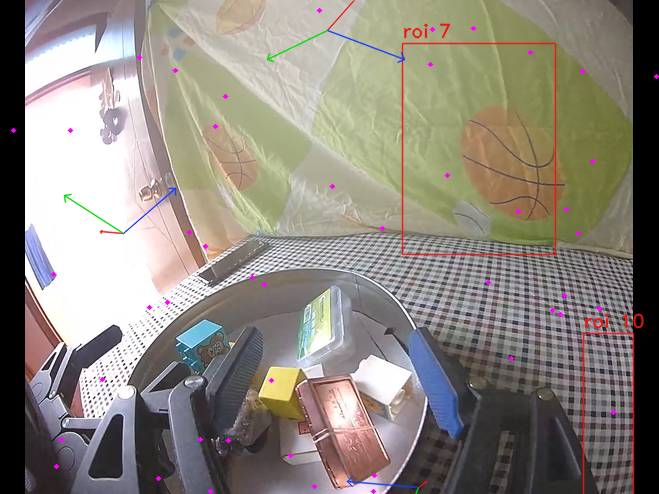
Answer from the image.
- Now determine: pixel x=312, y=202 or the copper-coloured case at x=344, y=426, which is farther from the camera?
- pixel x=312, y=202
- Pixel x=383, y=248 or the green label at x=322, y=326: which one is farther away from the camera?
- pixel x=383, y=248
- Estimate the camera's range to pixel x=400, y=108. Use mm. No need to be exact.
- 298 millimeters
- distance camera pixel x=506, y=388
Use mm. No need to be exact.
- 147 millimeters
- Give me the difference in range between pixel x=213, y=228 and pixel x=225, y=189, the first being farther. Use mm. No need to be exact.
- 96 millimeters
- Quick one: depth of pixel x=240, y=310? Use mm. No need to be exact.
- 288 millimeters
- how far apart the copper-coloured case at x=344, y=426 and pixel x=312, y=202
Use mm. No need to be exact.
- 393 millimeters
